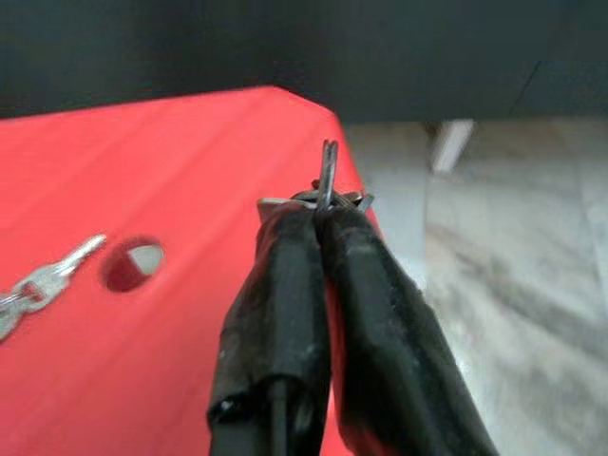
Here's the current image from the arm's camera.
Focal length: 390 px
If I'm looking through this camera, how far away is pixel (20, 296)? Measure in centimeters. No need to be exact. 17 cm
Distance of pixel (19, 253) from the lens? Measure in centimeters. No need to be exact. 19 cm
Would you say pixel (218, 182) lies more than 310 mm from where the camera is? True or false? false
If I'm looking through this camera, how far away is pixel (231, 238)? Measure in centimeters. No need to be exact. 19 cm
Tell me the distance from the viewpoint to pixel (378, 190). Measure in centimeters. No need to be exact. 76 cm
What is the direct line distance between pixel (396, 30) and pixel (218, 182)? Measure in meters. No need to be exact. 0.33 m
